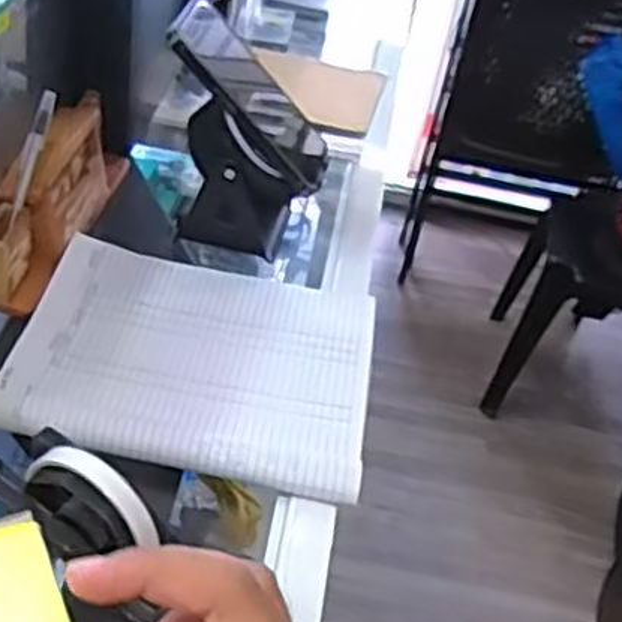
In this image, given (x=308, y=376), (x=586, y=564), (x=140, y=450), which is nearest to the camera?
(x=140, y=450)

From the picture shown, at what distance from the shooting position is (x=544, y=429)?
2.100 m

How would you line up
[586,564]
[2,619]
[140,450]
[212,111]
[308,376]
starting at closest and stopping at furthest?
[2,619] → [140,450] → [308,376] → [212,111] → [586,564]

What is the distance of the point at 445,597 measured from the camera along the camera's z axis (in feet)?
5.774

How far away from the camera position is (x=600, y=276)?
1996 mm

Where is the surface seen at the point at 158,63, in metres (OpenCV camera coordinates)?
(-0.146, -0.234, 0.881)

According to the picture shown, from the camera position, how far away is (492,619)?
1731mm

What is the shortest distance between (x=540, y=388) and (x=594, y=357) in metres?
0.270

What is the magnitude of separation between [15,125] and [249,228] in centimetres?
19.9

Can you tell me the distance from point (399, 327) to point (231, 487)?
1.408 m

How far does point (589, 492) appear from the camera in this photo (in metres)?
1.980

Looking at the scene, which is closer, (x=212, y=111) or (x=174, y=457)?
(x=174, y=457)

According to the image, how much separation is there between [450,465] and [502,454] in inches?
4.83

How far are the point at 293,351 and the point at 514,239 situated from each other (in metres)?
1.938

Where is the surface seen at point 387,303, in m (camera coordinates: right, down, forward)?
(0.180, -0.015, 2.294)

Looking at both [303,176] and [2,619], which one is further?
[303,176]

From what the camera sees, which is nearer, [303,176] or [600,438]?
[303,176]

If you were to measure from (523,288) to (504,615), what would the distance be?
2.752ft

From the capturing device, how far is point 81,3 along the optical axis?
746mm

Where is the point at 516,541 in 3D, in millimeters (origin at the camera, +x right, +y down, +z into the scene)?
(404, 462, 1878)

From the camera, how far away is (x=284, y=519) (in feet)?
1.890

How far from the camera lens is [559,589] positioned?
180.4 centimetres

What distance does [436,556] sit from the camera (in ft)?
5.984
